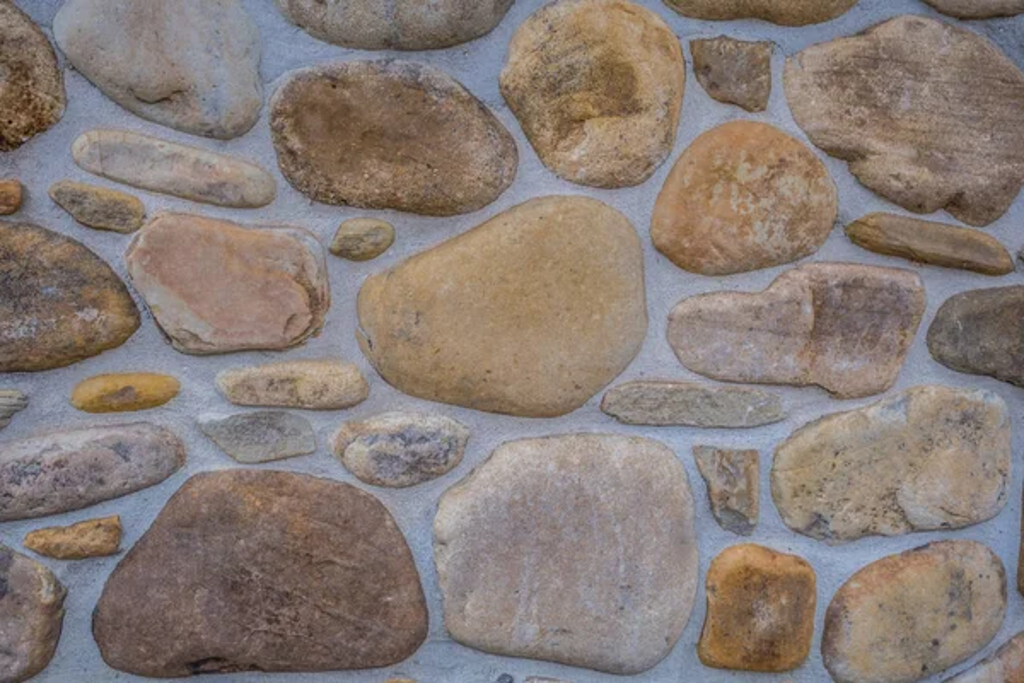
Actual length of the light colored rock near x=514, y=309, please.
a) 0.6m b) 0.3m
b)
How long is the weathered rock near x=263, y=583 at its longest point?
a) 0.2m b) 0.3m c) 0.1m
b)
